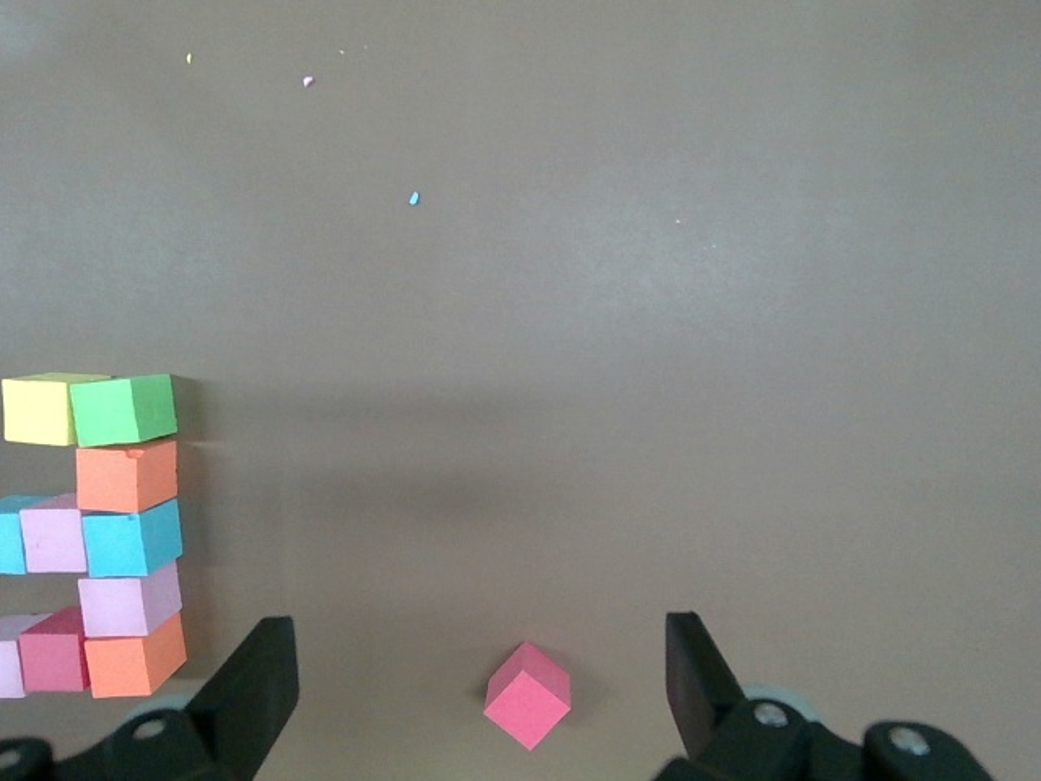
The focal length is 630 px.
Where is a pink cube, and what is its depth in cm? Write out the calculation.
Location: (529, 690)
Endpoints: (501, 728), (555, 664)
Span in the image = sqrt((555 - 501)^2 + (728 - 664)^2) = 84 px
Real span: about 7.7 cm
Distance from the camera = focal length * real span / span in the image = 630 * 7.7 / 84 = 57.8 cm
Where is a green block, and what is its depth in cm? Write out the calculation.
Location: (124, 410)
Endpoints: (120, 380), (128, 443)
Span in the image = sqrt((128 - 120)^2 + (443 - 380)^2) = 64 px
Real span: about 5.8 cm
Distance from the camera = focal length * real span / span in the image = 630 * 5.8 / 64 = 57.1 cm
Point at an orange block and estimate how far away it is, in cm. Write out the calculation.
Location: (127, 666)
Endpoints: (131, 638), (148, 695)
Span in the image = sqrt((148 - 131)^2 + (695 - 638)^2) = 59 px
Real span: about 5.9 cm
Distance from the camera = focal length * real span / span in the image = 630 * 5.9 / 59 = 63.0 cm
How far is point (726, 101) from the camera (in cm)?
57.0
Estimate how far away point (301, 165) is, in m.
0.599
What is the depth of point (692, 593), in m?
0.630
